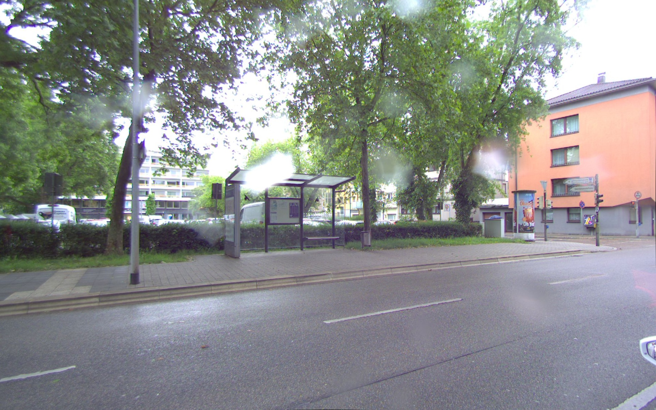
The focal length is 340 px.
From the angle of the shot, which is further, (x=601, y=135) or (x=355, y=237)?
(x=601, y=135)

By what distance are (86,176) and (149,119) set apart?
154 feet

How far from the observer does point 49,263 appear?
8.97 meters

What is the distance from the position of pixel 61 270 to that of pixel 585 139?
37.3 m

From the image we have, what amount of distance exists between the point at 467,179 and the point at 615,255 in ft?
29.4

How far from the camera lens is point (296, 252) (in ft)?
38.4

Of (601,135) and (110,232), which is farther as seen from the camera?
(601,135)

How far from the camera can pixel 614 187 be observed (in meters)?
28.4

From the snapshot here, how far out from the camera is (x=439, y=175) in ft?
94.7

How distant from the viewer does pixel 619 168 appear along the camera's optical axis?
2806 centimetres

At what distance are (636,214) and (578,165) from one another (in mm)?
5769

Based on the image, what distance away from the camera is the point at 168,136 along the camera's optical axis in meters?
15.3

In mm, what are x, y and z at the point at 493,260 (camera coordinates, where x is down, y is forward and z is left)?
(1787, 11909, -5760)

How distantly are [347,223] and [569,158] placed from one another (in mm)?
26337

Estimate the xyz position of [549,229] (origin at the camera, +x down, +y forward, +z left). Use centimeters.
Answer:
(205, 3277, -2130)

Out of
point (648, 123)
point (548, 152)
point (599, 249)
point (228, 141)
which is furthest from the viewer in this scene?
point (548, 152)

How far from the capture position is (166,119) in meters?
15.1

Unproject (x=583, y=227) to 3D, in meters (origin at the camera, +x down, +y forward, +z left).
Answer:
(1.72, 30.35, -22.80)

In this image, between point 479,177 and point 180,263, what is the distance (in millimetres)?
17501

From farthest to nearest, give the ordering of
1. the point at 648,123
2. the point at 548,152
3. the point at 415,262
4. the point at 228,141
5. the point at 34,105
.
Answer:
the point at 548,152, the point at 648,123, the point at 34,105, the point at 228,141, the point at 415,262

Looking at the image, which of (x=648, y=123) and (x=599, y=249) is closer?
(x=599, y=249)

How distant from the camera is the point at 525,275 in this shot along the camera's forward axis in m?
8.46

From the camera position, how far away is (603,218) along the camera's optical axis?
29.1 meters
